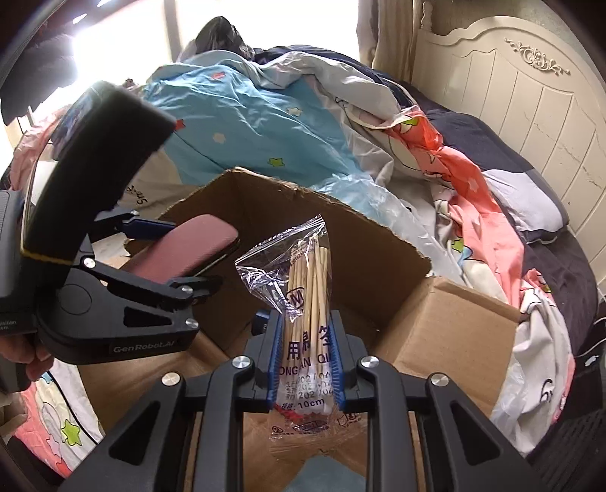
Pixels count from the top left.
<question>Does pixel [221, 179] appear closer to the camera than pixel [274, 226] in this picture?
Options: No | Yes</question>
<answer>Yes</answer>
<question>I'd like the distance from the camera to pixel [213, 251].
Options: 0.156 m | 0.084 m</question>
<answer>0.156 m</answer>
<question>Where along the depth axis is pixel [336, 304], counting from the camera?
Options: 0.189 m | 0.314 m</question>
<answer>0.314 m</answer>
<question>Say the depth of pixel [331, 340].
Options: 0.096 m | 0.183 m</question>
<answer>0.096 m</answer>
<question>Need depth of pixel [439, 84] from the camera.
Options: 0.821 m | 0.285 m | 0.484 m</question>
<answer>0.821 m</answer>
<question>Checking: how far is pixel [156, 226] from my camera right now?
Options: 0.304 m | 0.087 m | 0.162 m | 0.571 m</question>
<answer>0.162 m</answer>
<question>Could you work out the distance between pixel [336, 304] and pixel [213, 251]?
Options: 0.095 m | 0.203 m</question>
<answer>0.203 m</answer>
